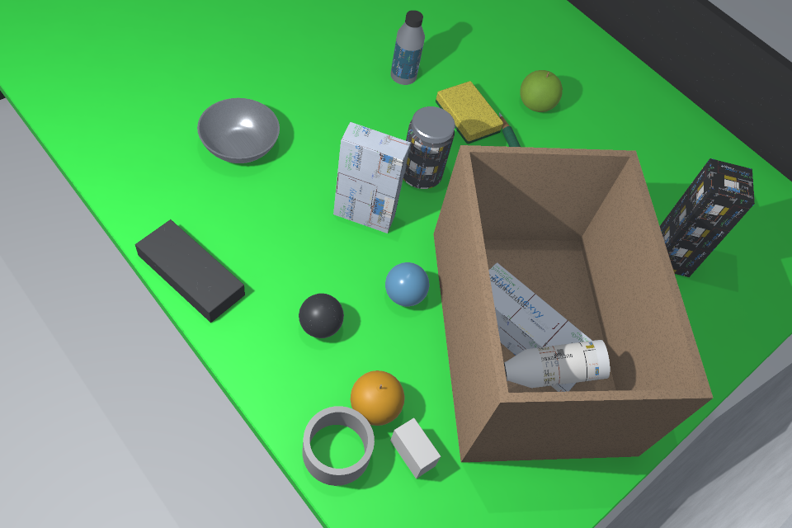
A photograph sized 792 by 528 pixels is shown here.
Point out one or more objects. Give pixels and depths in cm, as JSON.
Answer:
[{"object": "jar", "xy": [428, 147], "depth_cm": 118.2}]

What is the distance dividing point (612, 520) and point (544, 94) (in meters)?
1.02

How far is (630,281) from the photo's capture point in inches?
42.30

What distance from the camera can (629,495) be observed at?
179.6 centimetres

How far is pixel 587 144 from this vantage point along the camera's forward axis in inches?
54.53

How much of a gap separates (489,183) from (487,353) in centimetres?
30.9

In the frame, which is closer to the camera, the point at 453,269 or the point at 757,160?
the point at 453,269

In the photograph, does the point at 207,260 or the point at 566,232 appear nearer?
the point at 207,260

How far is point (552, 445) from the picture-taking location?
1.00 metres

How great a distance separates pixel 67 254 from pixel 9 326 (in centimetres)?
23.1

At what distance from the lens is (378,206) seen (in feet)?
3.84

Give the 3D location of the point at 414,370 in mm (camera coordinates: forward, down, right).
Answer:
(1097, 155, 27)

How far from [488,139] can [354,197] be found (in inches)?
12.78

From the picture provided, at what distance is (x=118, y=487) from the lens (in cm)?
165.4

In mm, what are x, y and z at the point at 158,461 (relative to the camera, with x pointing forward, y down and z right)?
(1695, 446, -535)

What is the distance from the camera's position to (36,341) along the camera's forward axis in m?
1.81

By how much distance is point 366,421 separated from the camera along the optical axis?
996 millimetres
